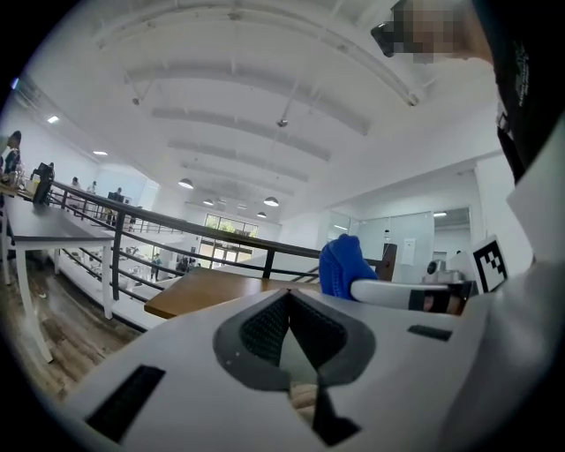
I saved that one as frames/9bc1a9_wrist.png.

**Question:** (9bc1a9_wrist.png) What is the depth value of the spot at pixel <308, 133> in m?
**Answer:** 2.77m

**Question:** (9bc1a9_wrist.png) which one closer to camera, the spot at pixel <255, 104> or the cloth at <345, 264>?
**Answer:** The cloth at <345, 264>

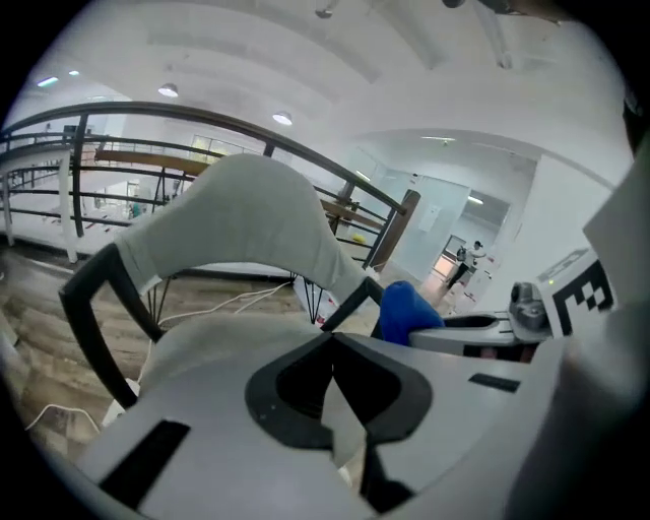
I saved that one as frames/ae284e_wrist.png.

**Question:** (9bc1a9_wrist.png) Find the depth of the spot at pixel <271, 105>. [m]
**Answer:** 2.16m

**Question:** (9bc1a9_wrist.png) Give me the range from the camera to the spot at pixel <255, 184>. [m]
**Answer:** 4.98m

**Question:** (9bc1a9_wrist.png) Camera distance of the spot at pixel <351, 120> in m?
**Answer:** 2.07m

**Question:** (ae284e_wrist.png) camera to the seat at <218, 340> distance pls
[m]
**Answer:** 0.25m

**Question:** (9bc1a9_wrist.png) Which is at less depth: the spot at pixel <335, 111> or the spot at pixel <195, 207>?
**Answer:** The spot at pixel <335, 111>

